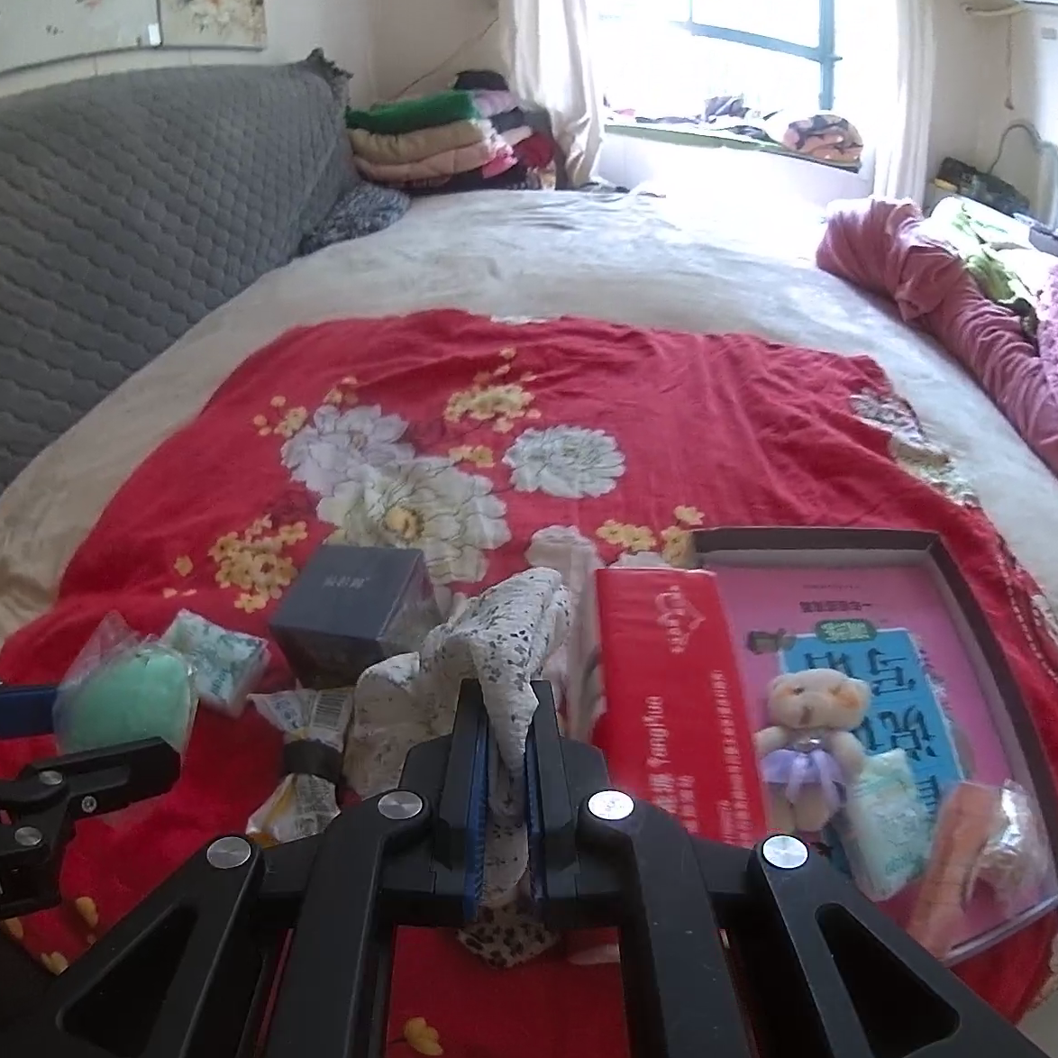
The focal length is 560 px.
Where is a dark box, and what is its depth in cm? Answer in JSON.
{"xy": [359, 607], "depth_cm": 29.7}
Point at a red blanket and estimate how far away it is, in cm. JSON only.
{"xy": [454, 436], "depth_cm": 52.0}
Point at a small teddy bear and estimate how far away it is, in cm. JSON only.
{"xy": [809, 753], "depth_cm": 23.8}
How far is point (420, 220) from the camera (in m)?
1.287
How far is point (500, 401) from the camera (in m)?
0.554
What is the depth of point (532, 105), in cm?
192.3
